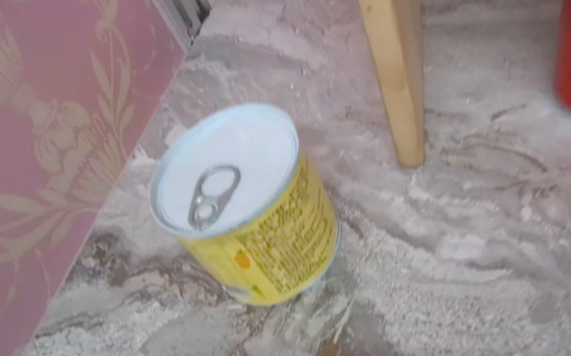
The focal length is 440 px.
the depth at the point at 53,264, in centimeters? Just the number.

34.6

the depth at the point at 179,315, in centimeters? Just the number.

25.3

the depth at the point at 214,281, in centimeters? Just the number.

26.0

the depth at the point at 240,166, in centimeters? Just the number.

21.5

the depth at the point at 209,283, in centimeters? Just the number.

26.0

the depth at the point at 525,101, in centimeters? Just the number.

25.3

